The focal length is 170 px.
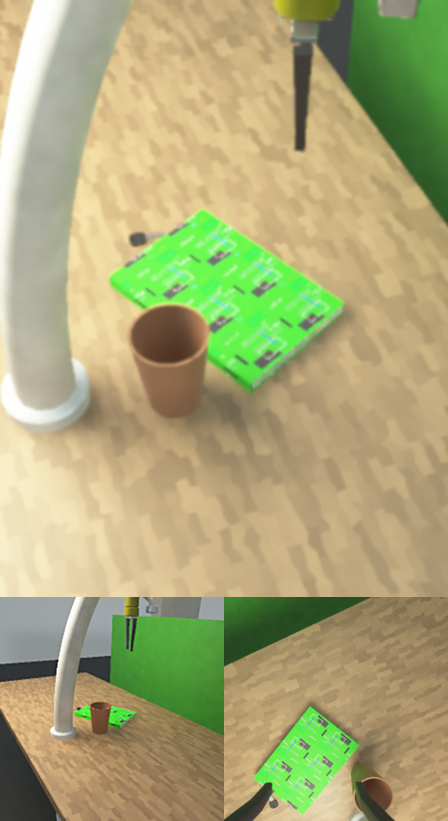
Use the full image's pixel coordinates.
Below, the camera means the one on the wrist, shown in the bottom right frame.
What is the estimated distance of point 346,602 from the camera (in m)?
0.849

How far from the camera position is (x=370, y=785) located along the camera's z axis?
408 mm

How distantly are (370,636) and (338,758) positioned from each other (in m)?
0.303

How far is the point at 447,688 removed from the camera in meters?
0.431

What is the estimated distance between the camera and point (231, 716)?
0.396m

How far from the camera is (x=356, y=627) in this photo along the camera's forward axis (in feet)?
1.338

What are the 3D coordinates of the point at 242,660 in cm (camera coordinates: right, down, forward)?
(-22.2, -11.3, 39.2)

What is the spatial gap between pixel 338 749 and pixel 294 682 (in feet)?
0.631

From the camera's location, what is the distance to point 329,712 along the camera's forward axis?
41.3 cm

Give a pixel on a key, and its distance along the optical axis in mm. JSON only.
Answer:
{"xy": [273, 803], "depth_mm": 410}

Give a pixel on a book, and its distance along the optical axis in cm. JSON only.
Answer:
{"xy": [307, 760], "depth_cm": 39.7}

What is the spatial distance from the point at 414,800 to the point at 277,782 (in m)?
0.354

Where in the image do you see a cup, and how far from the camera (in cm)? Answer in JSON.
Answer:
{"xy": [372, 785], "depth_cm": 40.2}

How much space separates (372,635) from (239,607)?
1.502 ft

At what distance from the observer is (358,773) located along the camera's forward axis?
36.3cm

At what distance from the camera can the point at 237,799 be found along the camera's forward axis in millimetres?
406

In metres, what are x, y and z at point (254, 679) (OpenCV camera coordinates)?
(-0.195, -0.072, 0.396)
